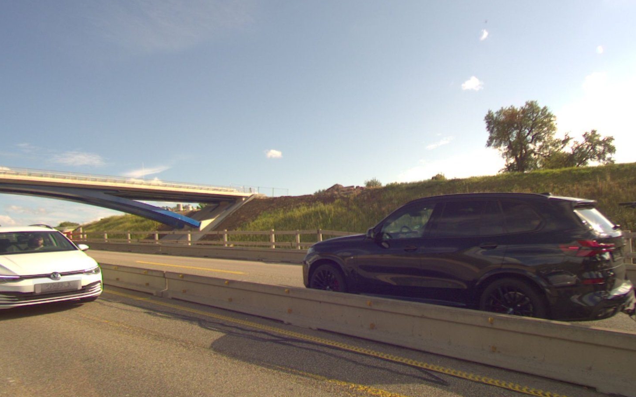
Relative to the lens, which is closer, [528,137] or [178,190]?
[528,137]

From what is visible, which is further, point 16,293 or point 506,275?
point 16,293

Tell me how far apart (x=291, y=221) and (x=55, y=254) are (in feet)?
188

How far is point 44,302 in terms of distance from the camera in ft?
29.2

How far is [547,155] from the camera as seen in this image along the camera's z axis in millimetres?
67443

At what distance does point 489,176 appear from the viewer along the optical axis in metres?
53.4

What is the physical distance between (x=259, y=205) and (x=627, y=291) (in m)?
77.3

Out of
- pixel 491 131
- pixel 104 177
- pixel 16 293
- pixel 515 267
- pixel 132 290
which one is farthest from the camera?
pixel 491 131

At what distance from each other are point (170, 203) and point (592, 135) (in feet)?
224

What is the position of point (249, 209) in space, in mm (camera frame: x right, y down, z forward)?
(-12262, 1967, 80094)

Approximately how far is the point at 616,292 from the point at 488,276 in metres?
1.29

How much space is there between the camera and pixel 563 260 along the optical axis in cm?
432

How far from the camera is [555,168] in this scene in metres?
55.8

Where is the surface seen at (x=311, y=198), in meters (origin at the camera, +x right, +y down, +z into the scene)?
(-0.99, 0.03, 73.52)

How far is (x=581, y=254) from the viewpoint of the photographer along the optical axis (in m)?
4.46

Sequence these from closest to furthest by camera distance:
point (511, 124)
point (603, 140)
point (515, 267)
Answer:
point (515, 267) → point (603, 140) → point (511, 124)

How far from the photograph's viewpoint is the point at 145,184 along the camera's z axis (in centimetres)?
7094

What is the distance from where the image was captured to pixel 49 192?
62.8 m

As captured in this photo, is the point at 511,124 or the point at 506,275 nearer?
the point at 506,275

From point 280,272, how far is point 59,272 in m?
6.41

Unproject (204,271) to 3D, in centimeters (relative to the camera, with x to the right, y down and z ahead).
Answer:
(-350, 222, 1383)

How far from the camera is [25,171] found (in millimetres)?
58700

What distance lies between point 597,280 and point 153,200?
77572 mm
